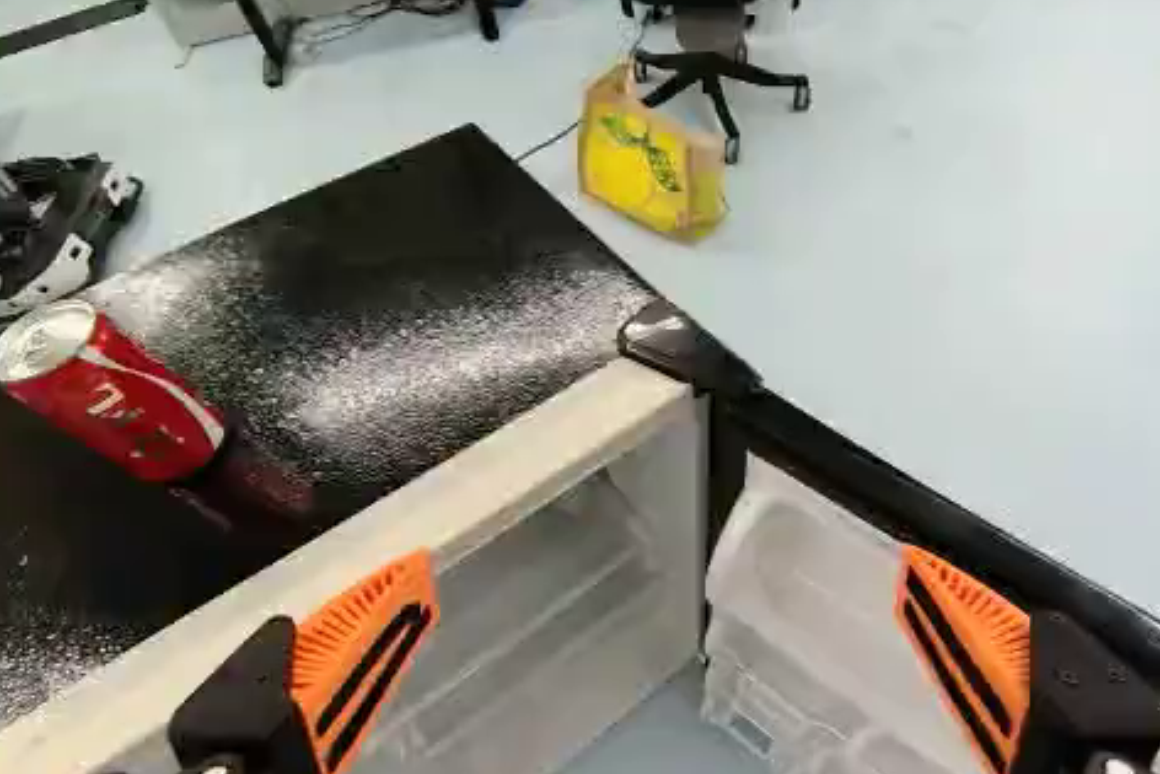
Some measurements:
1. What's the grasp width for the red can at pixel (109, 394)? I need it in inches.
About 2.3 inches across.
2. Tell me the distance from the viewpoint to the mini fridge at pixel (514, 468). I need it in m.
Roughly 0.348 metres from the viewpoint.
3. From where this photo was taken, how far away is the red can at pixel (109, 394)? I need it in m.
About 0.302 metres.
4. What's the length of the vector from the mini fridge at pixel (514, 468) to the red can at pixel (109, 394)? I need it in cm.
Around 21.1 centimetres.
